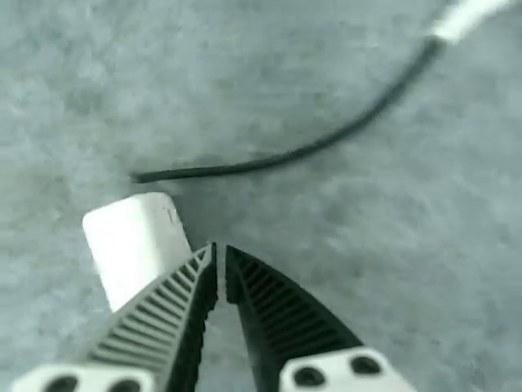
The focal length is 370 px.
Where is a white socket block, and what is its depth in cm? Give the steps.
Position in the image: (136, 238)
Opposite edges: (96, 263), (183, 232)
Size in pixels = sqrt((183 - 96)**2 + (263 - 232)**2) = 92 px
Real size ~ 3.1 cm
Depth = focal length * real size / size in pixels = 370 * 3.1 / 92 = 12.5 cm
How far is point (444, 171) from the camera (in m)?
0.145
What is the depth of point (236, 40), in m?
0.143
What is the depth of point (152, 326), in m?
0.087
